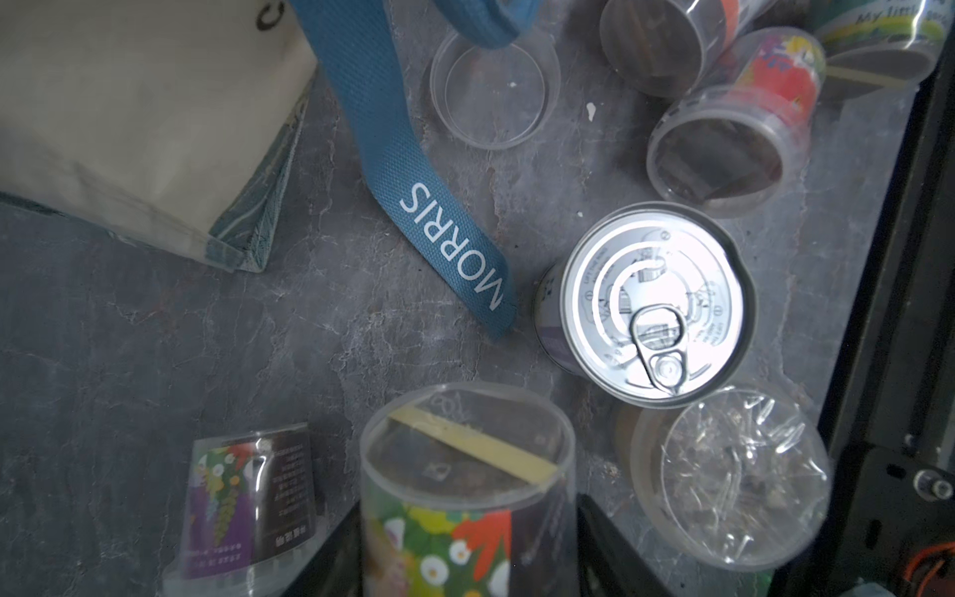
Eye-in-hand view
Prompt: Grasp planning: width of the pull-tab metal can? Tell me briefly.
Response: I'd say 75 mm.

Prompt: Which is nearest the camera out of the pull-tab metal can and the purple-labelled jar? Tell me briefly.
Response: The pull-tab metal can is closer.

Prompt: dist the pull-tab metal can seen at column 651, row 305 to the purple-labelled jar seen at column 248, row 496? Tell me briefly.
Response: I get 205 mm.

